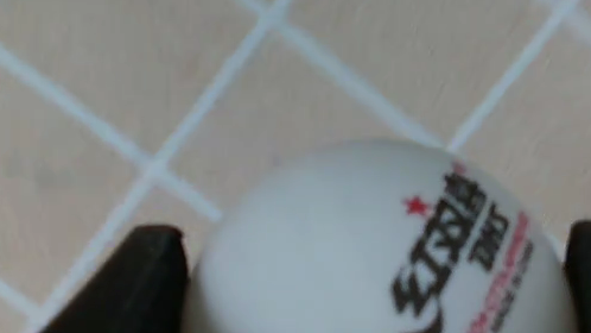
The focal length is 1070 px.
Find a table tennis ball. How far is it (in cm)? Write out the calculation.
Location: (380, 321)
Edges: (190, 287), (567, 287)
Size in pixels = 567 - 190 = 377 px
Real size ≈ 3.7 cm
Distance = focal length * real size / size in pixels = 1070 * 3.7 / 377 = 10.5 cm
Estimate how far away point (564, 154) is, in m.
0.231
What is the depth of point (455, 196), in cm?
10.6
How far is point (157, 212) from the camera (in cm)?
22.8
